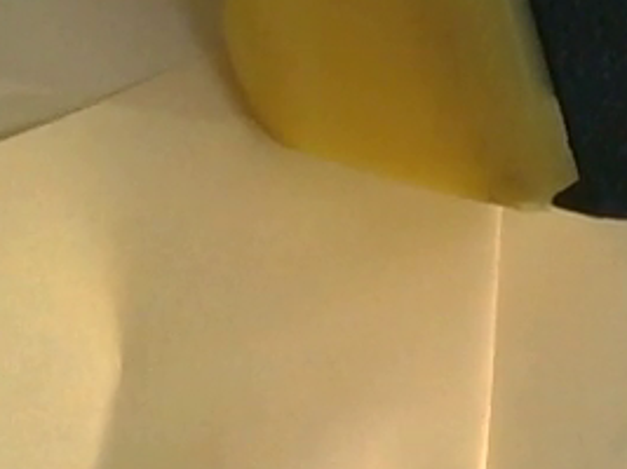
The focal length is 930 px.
From the viewpoint, the point at <592, 313> is farther than the point at <609, 162> by approximately 43 millimeters.
From the viewpoint, the point at <66, 404> is farther than the point at <522, 34> by approximately 21 millimeters.
The point at <421, 113> has a depth from the camera of 76 millimeters.
The distance between the camera and the point at <522, 111> comes out to 68 millimeters.
